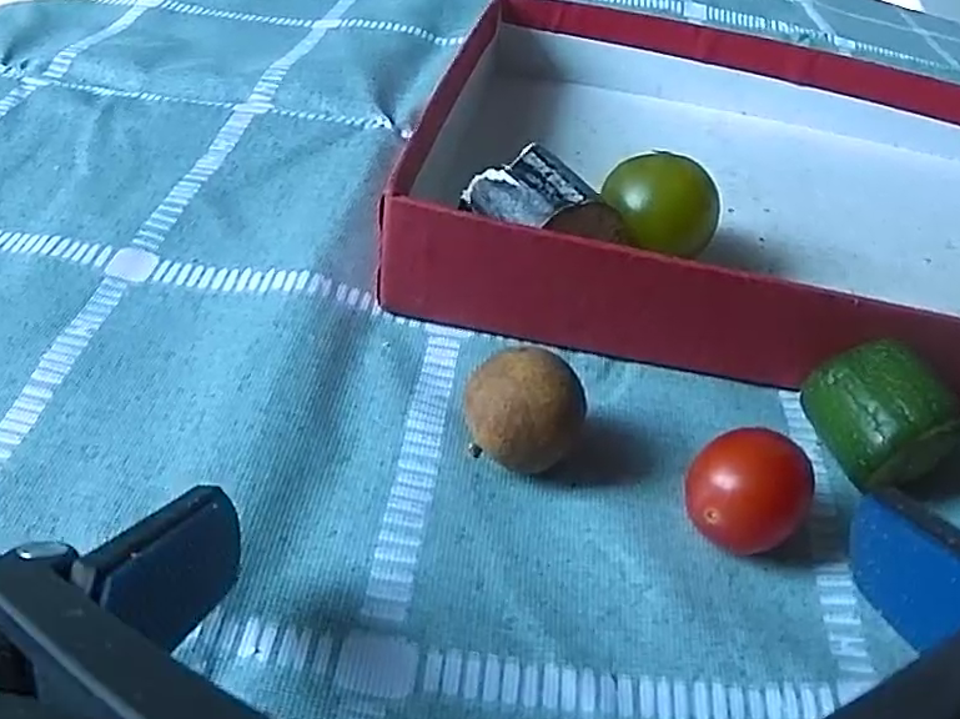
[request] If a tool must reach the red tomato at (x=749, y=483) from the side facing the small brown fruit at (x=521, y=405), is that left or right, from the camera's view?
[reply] Left.
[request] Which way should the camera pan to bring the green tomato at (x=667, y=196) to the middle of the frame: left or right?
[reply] Right.
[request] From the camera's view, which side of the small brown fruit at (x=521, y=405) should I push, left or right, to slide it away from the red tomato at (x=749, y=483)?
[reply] Right.
